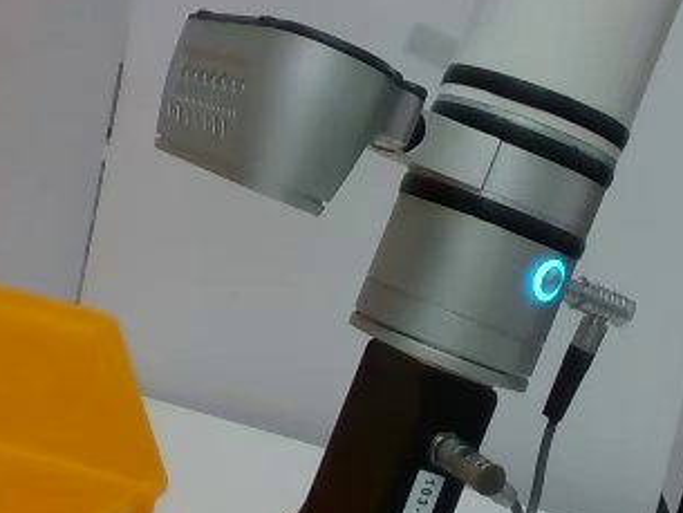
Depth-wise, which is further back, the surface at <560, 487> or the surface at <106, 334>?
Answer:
surface at <560, 487>
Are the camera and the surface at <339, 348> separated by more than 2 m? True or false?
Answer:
False.
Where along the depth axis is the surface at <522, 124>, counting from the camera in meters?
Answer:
0.382
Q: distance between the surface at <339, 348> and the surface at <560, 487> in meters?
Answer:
0.169
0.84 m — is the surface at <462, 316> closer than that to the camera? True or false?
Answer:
True.
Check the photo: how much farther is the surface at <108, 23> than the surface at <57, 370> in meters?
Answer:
0.336
